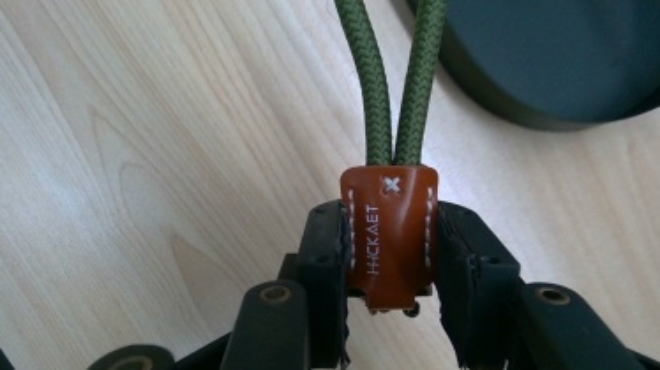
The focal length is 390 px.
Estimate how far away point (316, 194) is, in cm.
19.6
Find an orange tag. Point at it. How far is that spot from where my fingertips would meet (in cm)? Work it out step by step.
Where the fingertips would meet: at (387, 233), depth: about 11.2 cm
Orange tag: at (387, 192), depth: about 9.3 cm
Ahead = object depth - fingertip depth = 9.3 - 11.2 = -1.9 cm
Right of the fingertips: about -0.2 cm
Down from the fingertips: about -1.1 cm
Straight-line distance = sqrt(ahead^2 + right^2 + down^2) = sqrt((-1.9)^2 + (-0.2)^2 + (-1.1)^2) = 2.2 cm
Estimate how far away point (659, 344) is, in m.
0.213
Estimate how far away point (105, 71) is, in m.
0.187
